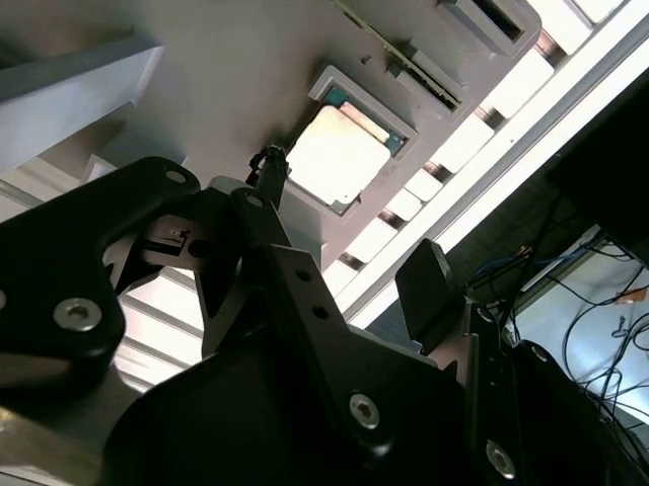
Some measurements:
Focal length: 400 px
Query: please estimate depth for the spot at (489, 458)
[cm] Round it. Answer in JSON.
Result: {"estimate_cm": 7}
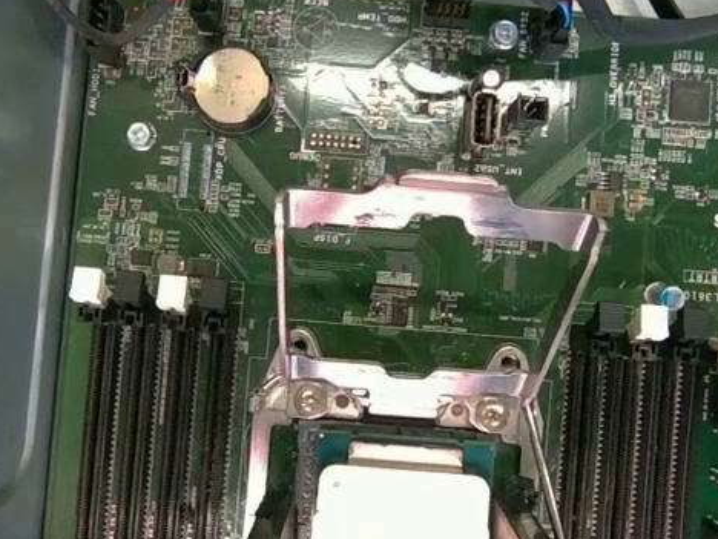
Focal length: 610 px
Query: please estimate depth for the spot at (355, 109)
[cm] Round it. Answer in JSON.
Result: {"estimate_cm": 16}
